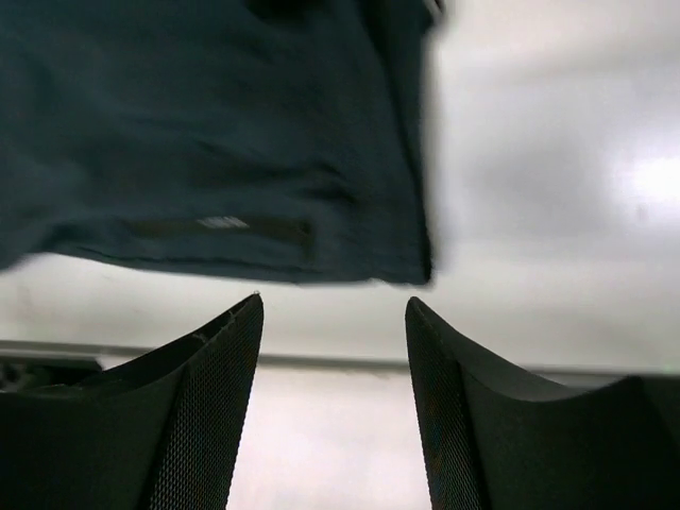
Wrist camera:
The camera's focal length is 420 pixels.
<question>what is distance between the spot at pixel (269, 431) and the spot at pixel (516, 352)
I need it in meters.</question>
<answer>They're about 0.256 m apart.</answer>
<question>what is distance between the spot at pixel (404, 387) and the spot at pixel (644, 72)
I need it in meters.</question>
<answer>They're about 0.255 m apart.</answer>
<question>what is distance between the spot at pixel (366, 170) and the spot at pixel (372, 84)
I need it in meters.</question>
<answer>They're about 0.047 m apart.</answer>
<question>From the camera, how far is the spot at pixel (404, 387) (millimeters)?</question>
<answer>Around 333 mm.</answer>
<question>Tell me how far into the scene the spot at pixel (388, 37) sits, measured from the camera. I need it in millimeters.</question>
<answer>Looks like 202 mm.</answer>
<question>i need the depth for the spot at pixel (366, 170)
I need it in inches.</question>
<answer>Depth: 9.5 in.</answer>
